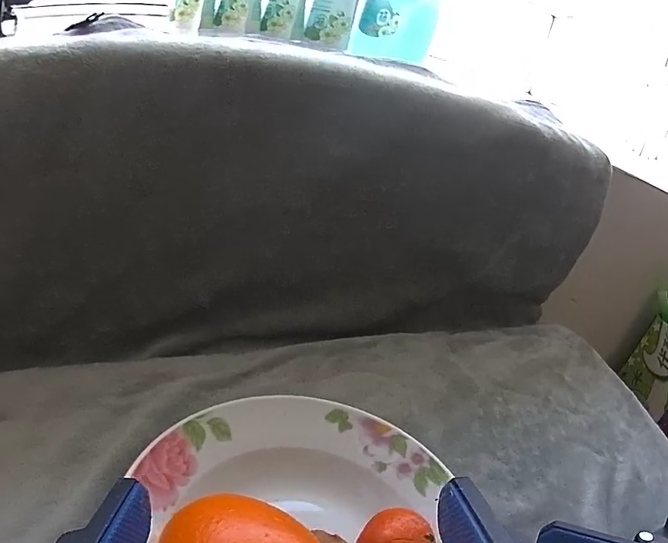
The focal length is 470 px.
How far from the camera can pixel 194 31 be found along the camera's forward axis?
546 mm

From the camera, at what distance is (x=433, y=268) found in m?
0.382

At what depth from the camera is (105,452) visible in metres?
0.215

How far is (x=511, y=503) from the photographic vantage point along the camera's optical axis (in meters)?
0.255

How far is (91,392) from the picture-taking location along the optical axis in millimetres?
246

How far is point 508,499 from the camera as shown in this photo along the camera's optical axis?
0.842 ft

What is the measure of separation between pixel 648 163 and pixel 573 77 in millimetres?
654

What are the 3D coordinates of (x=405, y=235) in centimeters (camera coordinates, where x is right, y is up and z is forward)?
(5.3, 2.7, 35.2)

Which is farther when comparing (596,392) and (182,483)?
(596,392)

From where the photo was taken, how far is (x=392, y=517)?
0.619 ft

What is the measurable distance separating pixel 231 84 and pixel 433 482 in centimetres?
23.8

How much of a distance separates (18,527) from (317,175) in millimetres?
262

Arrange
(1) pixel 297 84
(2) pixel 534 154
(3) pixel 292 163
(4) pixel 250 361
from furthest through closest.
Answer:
(2) pixel 534 154 > (4) pixel 250 361 > (3) pixel 292 163 > (1) pixel 297 84

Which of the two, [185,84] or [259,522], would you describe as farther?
[185,84]

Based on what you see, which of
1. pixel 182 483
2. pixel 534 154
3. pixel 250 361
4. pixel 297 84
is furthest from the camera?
pixel 534 154

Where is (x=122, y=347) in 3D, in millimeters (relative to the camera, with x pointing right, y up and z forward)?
(-144, -48, 298)

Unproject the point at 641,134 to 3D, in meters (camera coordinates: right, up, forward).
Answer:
(1.246, 0.613, 1.581)

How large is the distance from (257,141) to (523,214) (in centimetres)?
24.1

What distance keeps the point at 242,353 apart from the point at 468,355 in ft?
0.601

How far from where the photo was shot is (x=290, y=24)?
1.945 feet

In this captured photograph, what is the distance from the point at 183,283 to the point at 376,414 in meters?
0.152

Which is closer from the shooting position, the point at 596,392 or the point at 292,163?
the point at 292,163

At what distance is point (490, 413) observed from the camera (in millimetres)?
323
